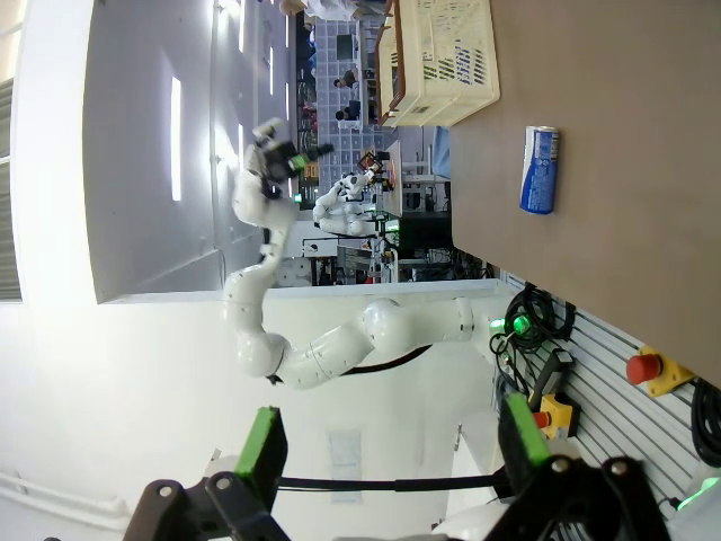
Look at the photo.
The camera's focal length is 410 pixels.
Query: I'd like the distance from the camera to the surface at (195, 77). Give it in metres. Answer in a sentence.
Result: The distance from the camera to the surface at (195, 77) is 3.225 metres.
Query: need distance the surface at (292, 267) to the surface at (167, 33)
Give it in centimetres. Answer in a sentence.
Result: The 3D distance between the surface at (292, 267) and the surface at (167, 33) comes to 326.2 centimetres.
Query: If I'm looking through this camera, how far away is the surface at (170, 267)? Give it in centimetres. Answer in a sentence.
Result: Relative to the camera, the surface at (170, 267) sits at a depth of 282.9 centimetres.
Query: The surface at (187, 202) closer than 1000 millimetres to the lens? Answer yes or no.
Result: no
